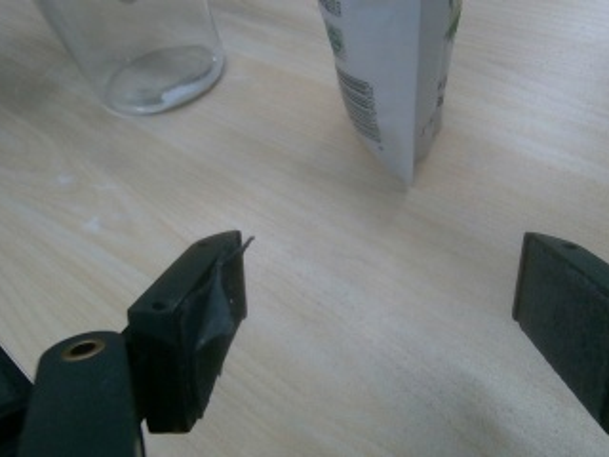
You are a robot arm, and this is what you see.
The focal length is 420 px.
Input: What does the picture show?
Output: A robot gripper's dark jaws are held open over a light wooden surface with a clear container and a white package on it.
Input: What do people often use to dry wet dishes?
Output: A dish towel
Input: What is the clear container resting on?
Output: The clear container is on the light wood-grain surface.
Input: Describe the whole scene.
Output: The view looks down past two dark gripper jaws at a pale wood-grain surface. Toward the back are the lower part of a clear container on the left and a white printed package to its right. The area between the jaws is empty.
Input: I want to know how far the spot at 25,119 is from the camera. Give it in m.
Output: 0.275 m
